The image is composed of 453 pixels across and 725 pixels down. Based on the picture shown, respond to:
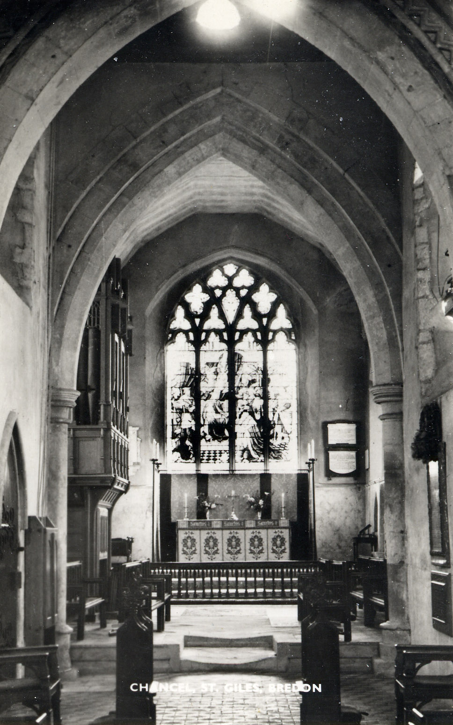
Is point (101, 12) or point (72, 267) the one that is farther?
point (72, 267)

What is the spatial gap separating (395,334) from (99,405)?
4.44 m

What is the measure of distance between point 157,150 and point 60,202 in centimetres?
125

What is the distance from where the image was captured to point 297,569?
13953 mm

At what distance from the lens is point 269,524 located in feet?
48.8

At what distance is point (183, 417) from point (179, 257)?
309 cm

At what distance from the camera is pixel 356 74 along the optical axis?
6758 mm

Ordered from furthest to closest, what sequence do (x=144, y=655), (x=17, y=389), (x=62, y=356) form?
1. (x=62, y=356)
2. (x=17, y=389)
3. (x=144, y=655)

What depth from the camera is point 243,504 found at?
1641cm

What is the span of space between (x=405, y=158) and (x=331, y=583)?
4540mm

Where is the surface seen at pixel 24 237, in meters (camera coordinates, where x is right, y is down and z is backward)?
(-1.91, -1.18, -8.24)

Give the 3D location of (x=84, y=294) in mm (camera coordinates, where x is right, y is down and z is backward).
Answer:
(-1551, -746, -9523)

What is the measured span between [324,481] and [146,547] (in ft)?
11.3

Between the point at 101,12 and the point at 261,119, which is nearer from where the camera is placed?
the point at 101,12

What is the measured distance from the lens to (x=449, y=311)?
584cm

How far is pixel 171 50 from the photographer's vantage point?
950cm

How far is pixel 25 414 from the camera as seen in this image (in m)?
7.90

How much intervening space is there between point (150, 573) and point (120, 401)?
2804mm

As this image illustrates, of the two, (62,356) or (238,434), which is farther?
(238,434)

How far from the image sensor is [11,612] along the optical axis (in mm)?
7340

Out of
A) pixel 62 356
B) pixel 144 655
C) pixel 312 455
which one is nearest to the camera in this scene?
pixel 144 655

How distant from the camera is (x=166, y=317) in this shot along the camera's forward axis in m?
17.1

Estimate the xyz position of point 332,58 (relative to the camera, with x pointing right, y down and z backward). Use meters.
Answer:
(0.83, -2.37, -6.79)
